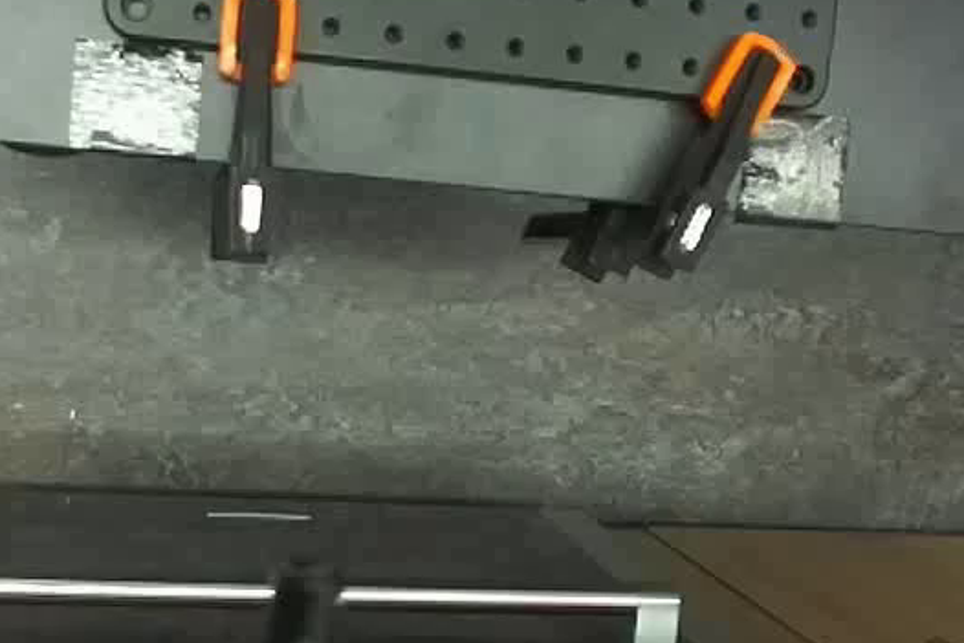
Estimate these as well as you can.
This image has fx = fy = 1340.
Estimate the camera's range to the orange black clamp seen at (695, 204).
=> about 56.0cm
